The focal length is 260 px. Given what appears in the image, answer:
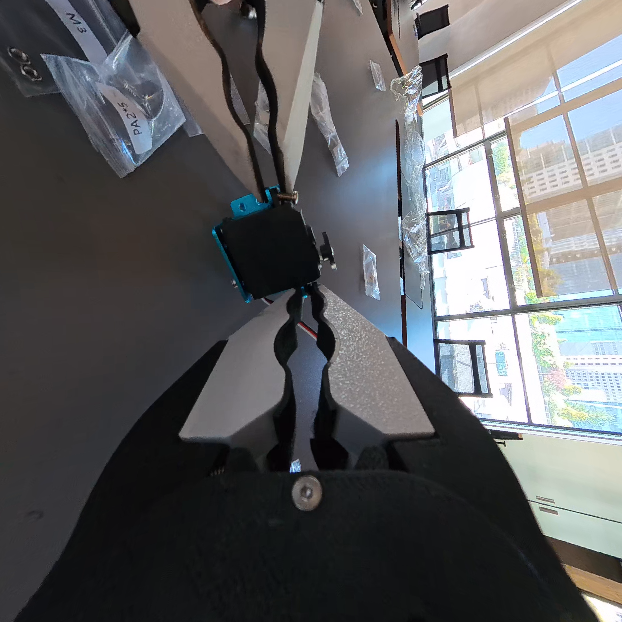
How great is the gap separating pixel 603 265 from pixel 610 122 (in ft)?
5.288

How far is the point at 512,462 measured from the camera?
3.085 m

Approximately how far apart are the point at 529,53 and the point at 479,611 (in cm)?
545.1

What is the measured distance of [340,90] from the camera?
0.328 metres

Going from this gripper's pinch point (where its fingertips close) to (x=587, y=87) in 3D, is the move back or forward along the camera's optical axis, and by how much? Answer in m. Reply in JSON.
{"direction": "forward", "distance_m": 2.809}

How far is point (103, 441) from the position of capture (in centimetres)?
10.4

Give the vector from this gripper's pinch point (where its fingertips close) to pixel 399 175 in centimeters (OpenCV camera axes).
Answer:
(17.1, -24.6, 34.4)

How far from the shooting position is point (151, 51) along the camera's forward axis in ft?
0.290

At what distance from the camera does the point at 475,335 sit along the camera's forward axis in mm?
3081

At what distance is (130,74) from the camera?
12.9 centimetres

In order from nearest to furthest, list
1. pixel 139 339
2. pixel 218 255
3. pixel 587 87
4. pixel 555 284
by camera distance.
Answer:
pixel 139 339
pixel 218 255
pixel 555 284
pixel 587 87

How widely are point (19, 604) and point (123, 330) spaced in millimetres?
91

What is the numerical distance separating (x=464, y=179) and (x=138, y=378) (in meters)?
4.595

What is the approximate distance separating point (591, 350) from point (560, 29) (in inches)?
152.66

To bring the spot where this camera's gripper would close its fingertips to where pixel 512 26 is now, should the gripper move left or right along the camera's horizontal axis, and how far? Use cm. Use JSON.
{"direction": "right", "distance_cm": 268.4}

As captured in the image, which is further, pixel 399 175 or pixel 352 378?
pixel 399 175

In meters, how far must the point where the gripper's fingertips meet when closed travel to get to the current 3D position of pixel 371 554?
0.123

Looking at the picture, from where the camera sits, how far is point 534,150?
3.149 meters

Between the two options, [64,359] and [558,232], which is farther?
[558,232]

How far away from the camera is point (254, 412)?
0.069 m

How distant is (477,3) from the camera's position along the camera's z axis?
3.902 metres

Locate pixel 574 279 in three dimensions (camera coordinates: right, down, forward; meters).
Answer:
(2.670, -0.320, 2.648)

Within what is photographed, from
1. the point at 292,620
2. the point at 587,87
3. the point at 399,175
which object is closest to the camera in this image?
the point at 292,620

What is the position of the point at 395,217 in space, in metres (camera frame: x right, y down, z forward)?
(0.143, -0.158, 0.441)

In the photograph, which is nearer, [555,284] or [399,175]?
[399,175]

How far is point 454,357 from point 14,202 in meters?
2.458

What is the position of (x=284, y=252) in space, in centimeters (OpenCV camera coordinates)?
(-1.3, -2.9, 12.9)
